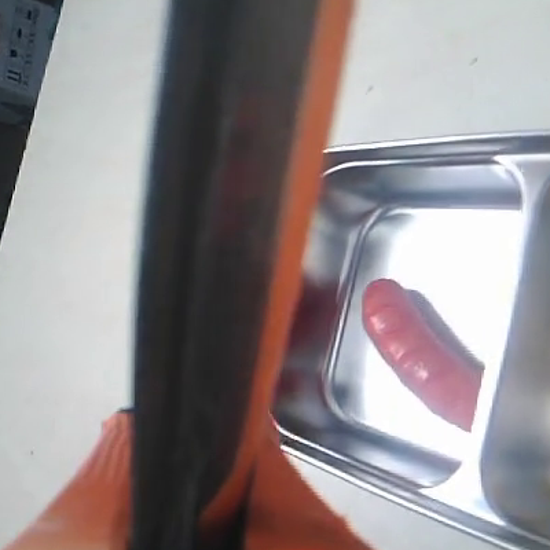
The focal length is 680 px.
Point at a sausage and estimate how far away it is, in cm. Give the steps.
Pixel: (440, 373)
Edge pixels: (398, 375), (444, 336)
Size in the image = sqrt((444 - 398)^2 + (375 - 336)^2) = 60 px
Actual size ≈ 3.0 cm
Depth = focal length * actual size / size in the image = 680 * 3.0 / 60 = 34.0 cm
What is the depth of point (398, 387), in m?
0.35
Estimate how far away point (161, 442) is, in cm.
7.4
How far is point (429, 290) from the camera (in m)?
0.35
